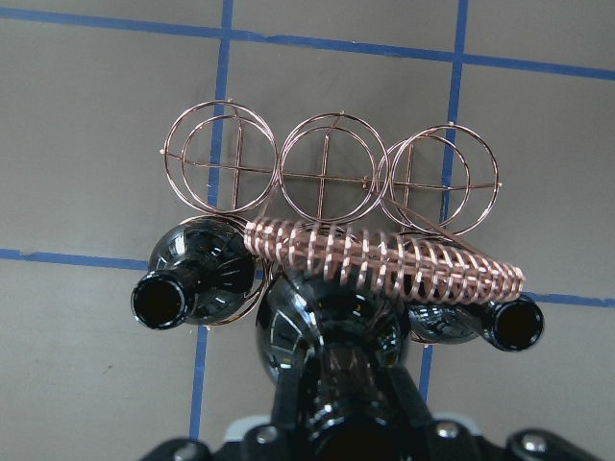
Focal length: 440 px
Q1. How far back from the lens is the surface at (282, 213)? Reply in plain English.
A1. The surface at (282, 213) sits 45.6 centimetres from the camera.

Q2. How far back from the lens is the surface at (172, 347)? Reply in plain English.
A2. The surface at (172, 347) sits 46.2 centimetres from the camera.

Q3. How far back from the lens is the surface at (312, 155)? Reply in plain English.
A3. The surface at (312, 155) sits 45.1 centimetres from the camera.

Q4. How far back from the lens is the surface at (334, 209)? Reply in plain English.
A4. The surface at (334, 209) sits 45.6 centimetres from the camera.

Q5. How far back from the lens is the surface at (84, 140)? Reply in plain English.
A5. The surface at (84, 140) sits 44.4 centimetres from the camera.

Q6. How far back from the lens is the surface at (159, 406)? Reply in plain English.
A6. The surface at (159, 406) sits 46.6 centimetres from the camera.

